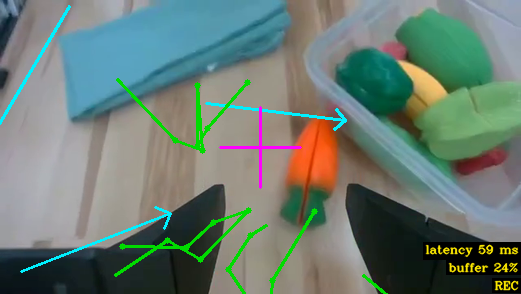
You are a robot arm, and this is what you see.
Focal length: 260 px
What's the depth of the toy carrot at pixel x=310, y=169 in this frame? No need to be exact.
From the lens, the toy carrot at pixel x=310, y=169 is about 19 centimeters away.
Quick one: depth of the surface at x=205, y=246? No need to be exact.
In camera coordinates, the surface at x=205, y=246 has a depth of 8 centimeters.
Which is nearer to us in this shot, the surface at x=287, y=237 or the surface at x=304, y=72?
Measured from the camera, the closer of the surface at x=287, y=237 and the surface at x=304, y=72 is the surface at x=287, y=237.
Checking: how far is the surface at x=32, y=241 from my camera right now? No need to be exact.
Looking through the camera, the surface at x=32, y=241 is about 22 centimeters away.
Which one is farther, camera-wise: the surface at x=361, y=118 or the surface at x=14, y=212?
Of the surface at x=361, y=118 and the surface at x=14, y=212, the more distant from the viewpoint is the surface at x=14, y=212.
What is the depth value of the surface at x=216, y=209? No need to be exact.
The z-distance from the camera to the surface at x=216, y=209 is 9 centimeters.
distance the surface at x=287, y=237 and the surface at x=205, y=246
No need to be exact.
The distance from the surface at x=287, y=237 to the surface at x=205, y=246 is 14 centimeters.
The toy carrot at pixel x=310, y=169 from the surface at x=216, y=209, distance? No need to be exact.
A string stretched from the toy carrot at pixel x=310, y=169 to the surface at x=216, y=209 would measure 12 centimeters.
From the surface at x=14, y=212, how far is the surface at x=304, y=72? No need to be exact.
The distance from the surface at x=14, y=212 to the surface at x=304, y=72 is 29 centimeters.
